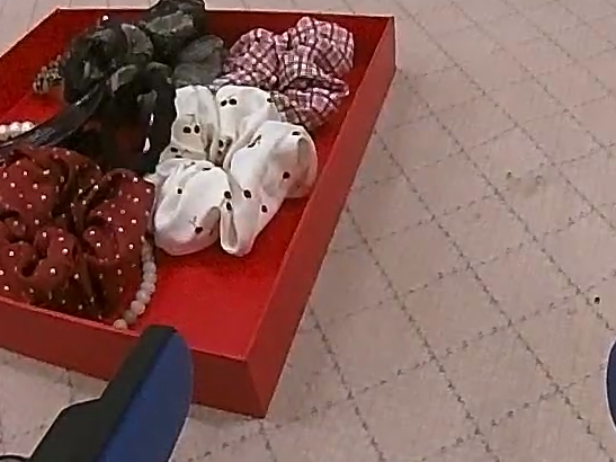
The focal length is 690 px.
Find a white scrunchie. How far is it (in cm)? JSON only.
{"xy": [225, 174], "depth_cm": 28.0}
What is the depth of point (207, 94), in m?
0.318
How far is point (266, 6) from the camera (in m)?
0.480
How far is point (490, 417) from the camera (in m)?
0.224
